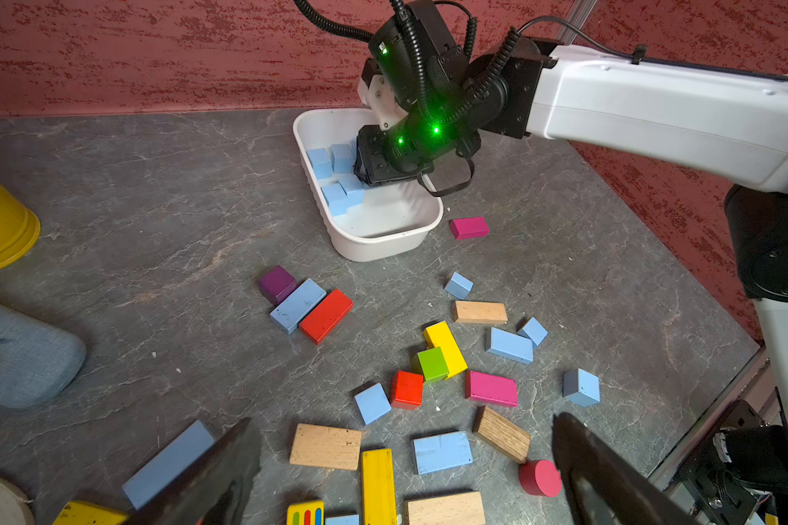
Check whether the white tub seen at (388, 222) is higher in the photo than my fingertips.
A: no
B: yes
B
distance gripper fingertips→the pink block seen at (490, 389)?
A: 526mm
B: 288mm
B
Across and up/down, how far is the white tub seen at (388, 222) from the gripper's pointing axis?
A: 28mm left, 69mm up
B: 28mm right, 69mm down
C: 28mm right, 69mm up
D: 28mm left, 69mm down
D
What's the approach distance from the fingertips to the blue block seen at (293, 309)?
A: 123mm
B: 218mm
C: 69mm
B
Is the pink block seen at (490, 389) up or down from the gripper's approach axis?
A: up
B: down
B
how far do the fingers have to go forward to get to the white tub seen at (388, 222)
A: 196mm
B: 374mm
B
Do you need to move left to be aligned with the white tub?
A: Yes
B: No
A
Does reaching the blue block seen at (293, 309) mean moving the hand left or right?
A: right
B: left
B
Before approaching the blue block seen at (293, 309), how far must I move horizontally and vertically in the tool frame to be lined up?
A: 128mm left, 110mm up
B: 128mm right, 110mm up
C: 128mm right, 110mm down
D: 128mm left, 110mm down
D
